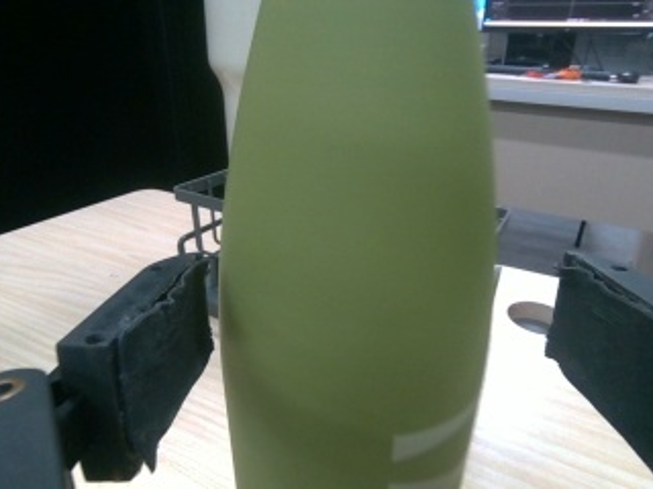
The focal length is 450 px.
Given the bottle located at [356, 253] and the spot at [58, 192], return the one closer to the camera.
The nearer one is the bottle located at [356, 253].

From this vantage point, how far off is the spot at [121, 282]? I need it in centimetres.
The depth is 40.5 centimetres.

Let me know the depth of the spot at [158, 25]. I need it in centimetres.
The depth is 137.4 centimetres.

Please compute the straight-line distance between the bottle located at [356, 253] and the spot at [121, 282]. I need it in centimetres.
The distance is about 39.2 centimetres.

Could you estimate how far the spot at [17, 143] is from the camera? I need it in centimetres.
About 116.2 centimetres.

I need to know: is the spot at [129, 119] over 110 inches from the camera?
no

